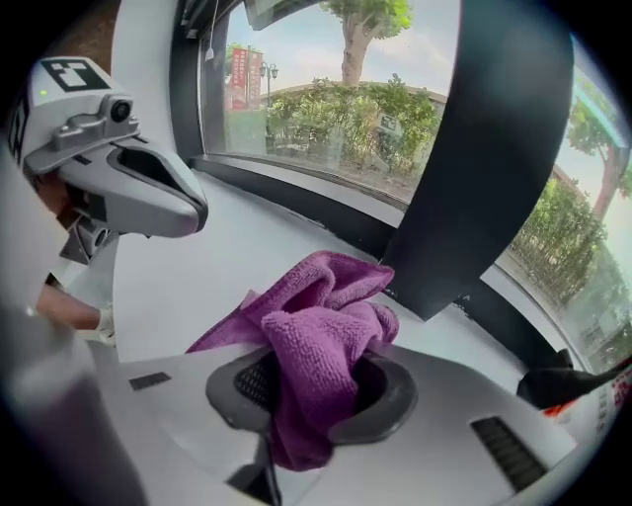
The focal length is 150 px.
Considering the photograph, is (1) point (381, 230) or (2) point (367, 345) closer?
(2) point (367, 345)

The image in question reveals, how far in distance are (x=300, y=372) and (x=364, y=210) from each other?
173 mm

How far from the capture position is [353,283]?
0.101 metres

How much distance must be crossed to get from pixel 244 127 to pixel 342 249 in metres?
0.482

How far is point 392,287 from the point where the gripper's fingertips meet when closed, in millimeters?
91

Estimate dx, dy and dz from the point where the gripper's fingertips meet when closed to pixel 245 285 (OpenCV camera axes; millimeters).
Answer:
(-68, -22, 43)

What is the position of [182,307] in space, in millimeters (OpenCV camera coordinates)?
(-142, 55, 122)

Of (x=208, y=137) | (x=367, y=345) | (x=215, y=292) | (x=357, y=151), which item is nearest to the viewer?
(x=367, y=345)

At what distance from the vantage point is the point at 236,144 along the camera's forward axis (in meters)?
0.405

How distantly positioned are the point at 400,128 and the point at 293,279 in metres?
0.242

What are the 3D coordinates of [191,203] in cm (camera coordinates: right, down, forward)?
(-8.0, -3.4, 7.6)

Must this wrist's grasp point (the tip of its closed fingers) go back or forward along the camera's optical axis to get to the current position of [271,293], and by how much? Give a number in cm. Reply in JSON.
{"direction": "back", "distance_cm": 2.0}

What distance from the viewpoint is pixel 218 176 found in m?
0.376

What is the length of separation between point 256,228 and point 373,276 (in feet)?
0.599

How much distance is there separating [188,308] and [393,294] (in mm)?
214

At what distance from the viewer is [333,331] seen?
0.062 m

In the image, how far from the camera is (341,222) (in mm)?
197

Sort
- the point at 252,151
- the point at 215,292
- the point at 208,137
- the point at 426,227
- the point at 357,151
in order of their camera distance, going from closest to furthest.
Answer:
the point at 426,227 < the point at 215,292 < the point at 357,151 < the point at 252,151 < the point at 208,137

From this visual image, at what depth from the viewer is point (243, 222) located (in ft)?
0.743

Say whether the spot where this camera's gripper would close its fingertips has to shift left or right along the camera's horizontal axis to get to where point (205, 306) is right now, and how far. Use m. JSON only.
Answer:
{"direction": "left", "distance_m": 0.105}

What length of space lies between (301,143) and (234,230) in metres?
0.224

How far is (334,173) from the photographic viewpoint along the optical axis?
257mm

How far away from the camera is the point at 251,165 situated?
0.300 metres

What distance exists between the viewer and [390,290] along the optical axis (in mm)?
140

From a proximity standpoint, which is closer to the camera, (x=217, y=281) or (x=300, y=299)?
(x=300, y=299)

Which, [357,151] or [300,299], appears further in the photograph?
[357,151]

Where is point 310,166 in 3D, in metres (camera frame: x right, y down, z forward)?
(-0.011, -0.183, 0.280)
